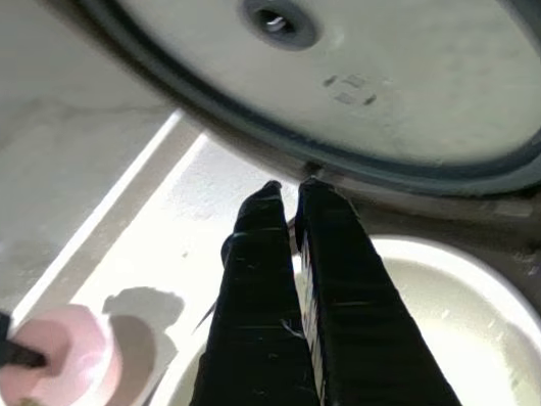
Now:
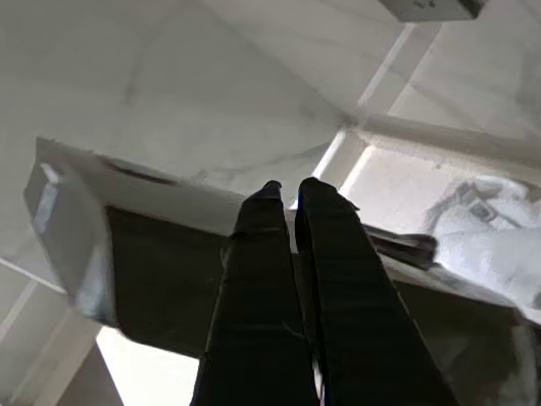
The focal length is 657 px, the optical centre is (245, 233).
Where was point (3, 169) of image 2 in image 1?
out of view
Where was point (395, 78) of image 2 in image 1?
hidden
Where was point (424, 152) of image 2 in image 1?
hidden
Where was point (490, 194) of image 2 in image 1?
hidden
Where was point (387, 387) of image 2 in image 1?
on the gripper
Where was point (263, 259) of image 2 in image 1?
on the gripper
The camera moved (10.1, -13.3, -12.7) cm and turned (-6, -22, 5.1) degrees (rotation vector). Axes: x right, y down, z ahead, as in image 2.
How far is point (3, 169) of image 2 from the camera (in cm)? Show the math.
Same point in image 1: out of view, so can't triangulate
Depth by eye ≈ 81.1 cm
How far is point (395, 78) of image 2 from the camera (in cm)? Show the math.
Same point in image 1: hidden, so can't triangulate
Depth by eye ≈ 67.2 cm
